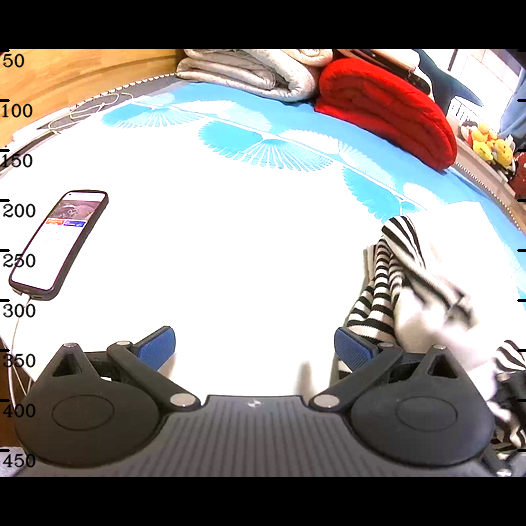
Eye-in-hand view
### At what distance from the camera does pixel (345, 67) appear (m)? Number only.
0.566

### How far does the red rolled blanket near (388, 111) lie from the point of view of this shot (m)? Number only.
0.618

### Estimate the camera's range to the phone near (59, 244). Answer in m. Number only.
0.206

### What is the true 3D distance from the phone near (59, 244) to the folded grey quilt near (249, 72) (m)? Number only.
0.844

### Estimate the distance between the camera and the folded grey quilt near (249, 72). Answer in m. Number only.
0.671

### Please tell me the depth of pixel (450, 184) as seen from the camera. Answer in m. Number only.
0.656

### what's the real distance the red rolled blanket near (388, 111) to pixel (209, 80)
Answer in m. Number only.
0.663

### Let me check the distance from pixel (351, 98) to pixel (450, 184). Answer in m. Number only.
0.478

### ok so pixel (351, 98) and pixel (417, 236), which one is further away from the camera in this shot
pixel (351, 98)

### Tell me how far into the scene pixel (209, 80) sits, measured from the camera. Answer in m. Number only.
0.718

